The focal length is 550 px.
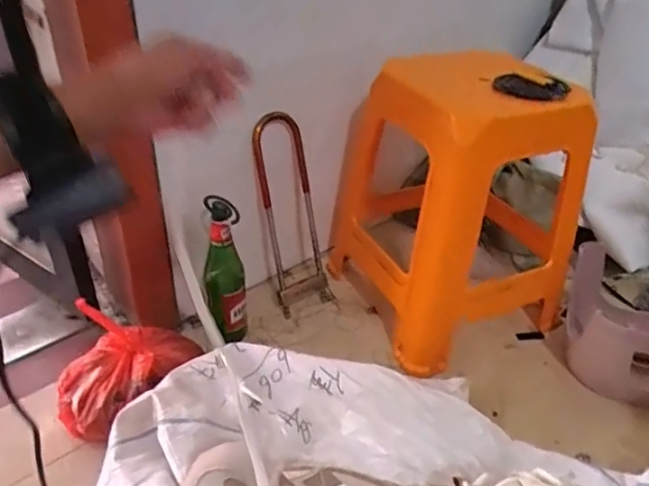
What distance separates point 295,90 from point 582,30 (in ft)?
2.935

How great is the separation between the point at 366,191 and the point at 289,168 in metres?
0.183

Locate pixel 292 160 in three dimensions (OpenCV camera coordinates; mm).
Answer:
(-67, -171, 1147)

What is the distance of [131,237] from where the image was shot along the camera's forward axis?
3.403ft

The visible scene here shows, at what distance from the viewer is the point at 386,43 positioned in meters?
1.033

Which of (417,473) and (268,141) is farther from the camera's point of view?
(268,141)

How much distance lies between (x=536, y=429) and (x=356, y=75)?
2.271 ft

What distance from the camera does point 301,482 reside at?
0.587 meters

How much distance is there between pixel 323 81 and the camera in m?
0.960

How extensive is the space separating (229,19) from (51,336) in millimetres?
696

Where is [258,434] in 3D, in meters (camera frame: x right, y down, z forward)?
(-0.089, 0.258, 0.750)

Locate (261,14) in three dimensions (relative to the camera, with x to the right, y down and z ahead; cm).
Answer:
(-6.7, -24.0, 58.3)

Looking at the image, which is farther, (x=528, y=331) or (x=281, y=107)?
(x=528, y=331)

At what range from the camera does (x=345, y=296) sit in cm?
107.3

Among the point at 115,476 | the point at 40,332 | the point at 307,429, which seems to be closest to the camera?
the point at 115,476

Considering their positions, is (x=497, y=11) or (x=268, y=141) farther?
(x=497, y=11)

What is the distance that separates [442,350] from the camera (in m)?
0.985

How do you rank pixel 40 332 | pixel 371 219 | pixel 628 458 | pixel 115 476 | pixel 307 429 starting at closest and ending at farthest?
pixel 115 476 < pixel 307 429 < pixel 628 458 < pixel 40 332 < pixel 371 219

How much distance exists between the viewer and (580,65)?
1414 millimetres

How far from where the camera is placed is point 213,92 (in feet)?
1.460

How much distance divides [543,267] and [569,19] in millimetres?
752

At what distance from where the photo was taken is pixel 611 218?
3.821 ft

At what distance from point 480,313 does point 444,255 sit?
0.474 ft
